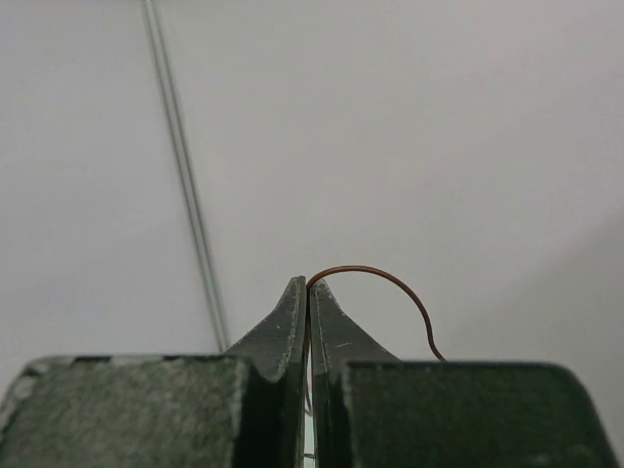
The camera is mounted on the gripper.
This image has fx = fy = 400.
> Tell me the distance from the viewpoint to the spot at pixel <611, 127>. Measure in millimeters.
Approx. 533mm
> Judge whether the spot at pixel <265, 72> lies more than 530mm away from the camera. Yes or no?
Yes
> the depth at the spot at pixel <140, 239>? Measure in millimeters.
Approx. 920mm
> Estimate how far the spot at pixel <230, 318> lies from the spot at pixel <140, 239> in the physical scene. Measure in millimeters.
Approx. 354mm
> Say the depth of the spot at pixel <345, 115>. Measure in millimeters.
Approx. 727mm
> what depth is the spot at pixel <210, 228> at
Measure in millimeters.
Approx. 1036mm
